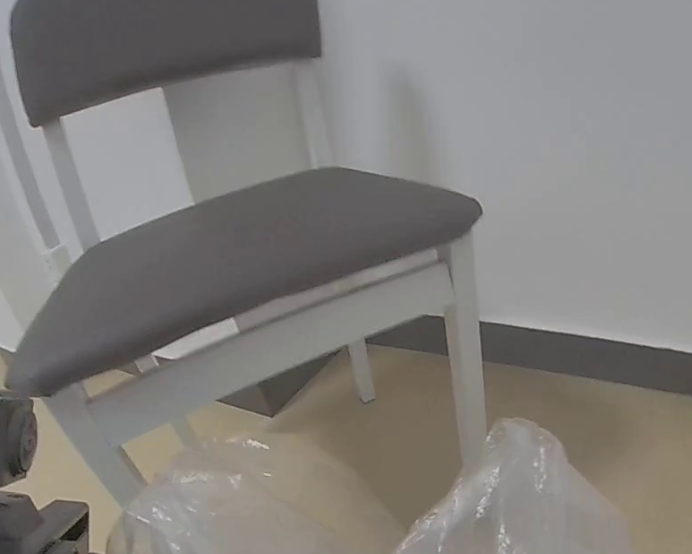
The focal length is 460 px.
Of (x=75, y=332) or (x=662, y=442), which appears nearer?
(x=75, y=332)

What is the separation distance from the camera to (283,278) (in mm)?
331

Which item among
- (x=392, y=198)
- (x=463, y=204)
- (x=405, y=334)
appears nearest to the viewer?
(x=463, y=204)

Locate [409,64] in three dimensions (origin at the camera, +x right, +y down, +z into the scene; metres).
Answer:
(0.089, -0.353, 0.766)

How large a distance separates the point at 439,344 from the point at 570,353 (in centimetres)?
28.4

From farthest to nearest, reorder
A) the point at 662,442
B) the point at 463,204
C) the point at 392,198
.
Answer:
the point at 662,442
the point at 392,198
the point at 463,204

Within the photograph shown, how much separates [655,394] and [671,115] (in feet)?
1.58

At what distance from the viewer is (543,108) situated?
0.67m

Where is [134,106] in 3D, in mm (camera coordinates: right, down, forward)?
(-338, -279, 746)

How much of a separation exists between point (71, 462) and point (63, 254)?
49.8 cm

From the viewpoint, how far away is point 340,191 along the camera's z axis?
496 millimetres

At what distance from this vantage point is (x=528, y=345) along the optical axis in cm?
83.2

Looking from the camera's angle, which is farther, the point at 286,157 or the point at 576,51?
the point at 286,157

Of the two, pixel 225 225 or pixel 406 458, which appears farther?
pixel 406 458

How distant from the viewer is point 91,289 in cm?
39.0

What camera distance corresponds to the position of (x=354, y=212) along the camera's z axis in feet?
1.34

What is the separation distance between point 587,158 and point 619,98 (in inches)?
4.03

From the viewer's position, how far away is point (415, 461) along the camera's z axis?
69.7 centimetres

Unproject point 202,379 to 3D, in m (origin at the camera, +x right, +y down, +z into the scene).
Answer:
(-0.109, 0.071, 0.345)

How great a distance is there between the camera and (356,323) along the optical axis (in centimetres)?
38.5

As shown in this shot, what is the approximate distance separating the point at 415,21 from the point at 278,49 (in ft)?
0.79

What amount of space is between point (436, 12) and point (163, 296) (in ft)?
2.05

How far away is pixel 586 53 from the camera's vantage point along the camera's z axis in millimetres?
602
